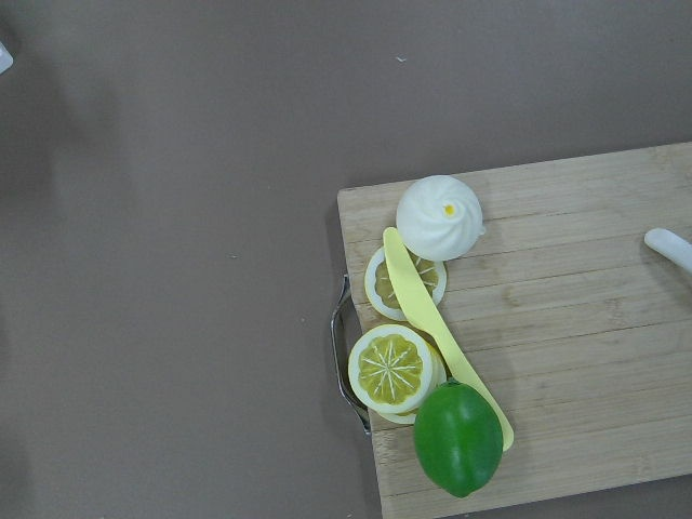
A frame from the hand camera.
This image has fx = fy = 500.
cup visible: N.
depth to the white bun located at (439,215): 0.330 m.
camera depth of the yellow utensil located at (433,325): 0.351 m.
